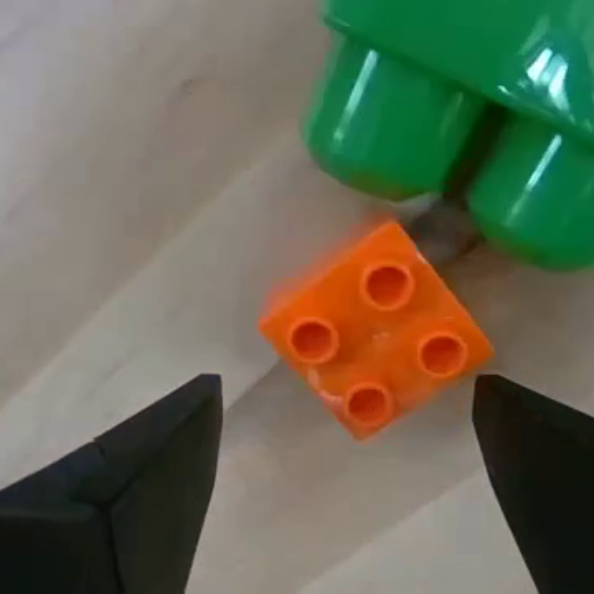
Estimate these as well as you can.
**Question:** Any idea how wide the small four-stud plastic brick located at column 375, row 330 is?
**Answer:** 0.031 m

**Question:** which is deeper the small four-stud plastic brick located at column 375, row 330 or the chunky green plastic brick located at column 545, row 114
**Answer:** the small four-stud plastic brick

